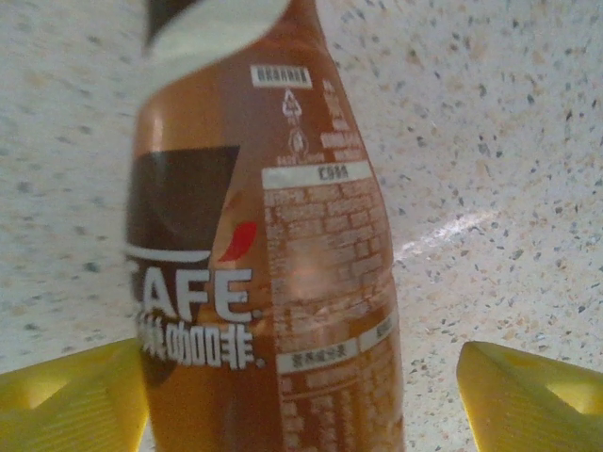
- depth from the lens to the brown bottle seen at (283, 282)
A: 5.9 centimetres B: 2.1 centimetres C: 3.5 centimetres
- A
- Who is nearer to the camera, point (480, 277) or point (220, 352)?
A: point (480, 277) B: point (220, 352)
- B
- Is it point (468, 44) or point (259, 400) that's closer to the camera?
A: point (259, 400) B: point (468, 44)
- A
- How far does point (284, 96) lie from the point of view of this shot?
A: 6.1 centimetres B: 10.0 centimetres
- A
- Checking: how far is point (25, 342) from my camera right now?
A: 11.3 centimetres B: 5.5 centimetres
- A
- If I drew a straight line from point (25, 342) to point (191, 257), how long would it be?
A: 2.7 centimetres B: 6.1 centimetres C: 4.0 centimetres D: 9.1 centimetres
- D
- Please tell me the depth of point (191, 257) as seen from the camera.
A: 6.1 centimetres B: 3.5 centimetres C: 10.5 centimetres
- A
